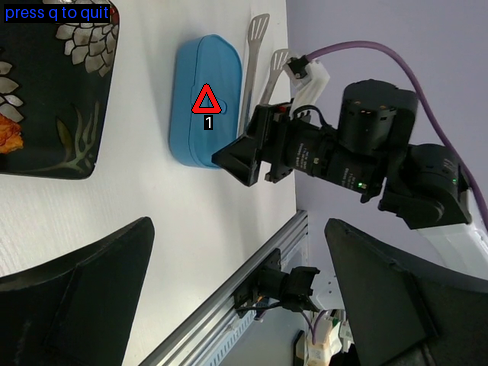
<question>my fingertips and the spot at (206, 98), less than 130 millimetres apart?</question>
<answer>No.</answer>
